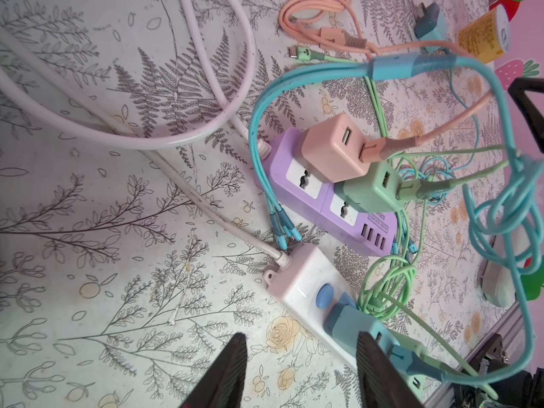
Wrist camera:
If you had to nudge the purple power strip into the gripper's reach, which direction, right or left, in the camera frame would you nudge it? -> left
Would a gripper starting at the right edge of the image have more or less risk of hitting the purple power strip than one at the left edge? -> more
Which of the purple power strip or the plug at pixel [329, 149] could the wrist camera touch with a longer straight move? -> the purple power strip
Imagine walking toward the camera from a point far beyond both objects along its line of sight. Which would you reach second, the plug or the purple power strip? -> the plug
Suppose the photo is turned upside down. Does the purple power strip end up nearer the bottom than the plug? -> no
